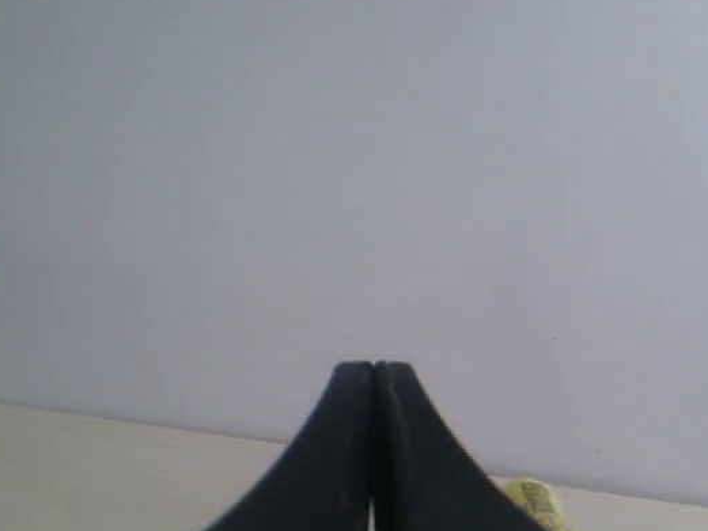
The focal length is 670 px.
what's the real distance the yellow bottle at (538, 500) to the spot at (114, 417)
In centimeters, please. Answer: around 42.0 cm
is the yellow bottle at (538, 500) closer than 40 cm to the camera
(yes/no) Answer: no
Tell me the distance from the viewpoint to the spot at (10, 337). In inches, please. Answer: around 26.0 in
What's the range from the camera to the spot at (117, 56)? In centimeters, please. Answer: around 60.1 cm
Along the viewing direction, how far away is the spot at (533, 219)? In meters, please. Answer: around 0.698 m
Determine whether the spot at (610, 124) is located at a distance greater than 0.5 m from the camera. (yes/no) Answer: yes
